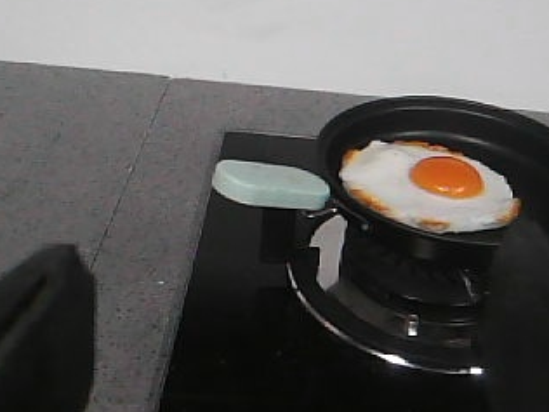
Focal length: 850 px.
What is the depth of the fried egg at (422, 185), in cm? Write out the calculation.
Real span ≈ 10.4 cm
Endpoints: (343, 165), (518, 209)
Span in the image = √((518 − 343)² + (209 − 165)²) = 180 px
Distance from the camera = focal length × real span ÷ span in the image = 850 × 10.4 ÷ 180 = 49.1 cm
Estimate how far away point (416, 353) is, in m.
0.462
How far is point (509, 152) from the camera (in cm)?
55.4
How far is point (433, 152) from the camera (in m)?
0.533
